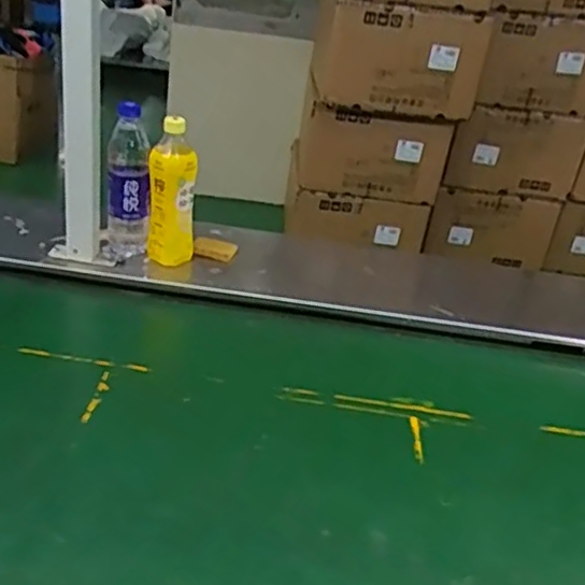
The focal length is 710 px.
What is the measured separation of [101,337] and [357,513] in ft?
1.721

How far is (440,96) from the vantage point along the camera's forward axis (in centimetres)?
238.1

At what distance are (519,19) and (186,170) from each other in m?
1.932

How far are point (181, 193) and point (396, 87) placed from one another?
1.502 meters

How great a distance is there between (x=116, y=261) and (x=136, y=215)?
2.96 inches

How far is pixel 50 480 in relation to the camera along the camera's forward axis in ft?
2.180

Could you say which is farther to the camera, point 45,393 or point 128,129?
point 128,129

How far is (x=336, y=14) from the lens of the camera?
2250 mm

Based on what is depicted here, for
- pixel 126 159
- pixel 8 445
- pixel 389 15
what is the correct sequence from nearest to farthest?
pixel 8 445 < pixel 126 159 < pixel 389 15

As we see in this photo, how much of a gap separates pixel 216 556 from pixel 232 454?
0.146 meters

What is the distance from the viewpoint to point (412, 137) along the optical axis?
2.454 meters

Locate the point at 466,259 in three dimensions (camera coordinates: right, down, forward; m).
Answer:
(0.692, -0.129, 2.904)

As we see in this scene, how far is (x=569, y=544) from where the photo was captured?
27.99 inches

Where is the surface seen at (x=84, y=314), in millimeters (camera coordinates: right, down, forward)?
(-315, 33, 1054)

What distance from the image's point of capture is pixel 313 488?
0.730 metres

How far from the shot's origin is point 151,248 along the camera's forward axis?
1.069 meters

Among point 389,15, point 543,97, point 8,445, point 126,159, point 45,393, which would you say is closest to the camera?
point 8,445

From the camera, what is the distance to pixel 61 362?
86.0 centimetres

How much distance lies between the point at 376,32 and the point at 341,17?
0.118 meters

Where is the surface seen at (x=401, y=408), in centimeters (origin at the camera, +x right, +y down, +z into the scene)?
(13.4, 14.3, 87.6)

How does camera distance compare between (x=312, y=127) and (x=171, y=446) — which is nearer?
(x=171, y=446)

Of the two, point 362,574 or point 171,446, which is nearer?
point 362,574

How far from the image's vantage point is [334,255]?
172.3cm
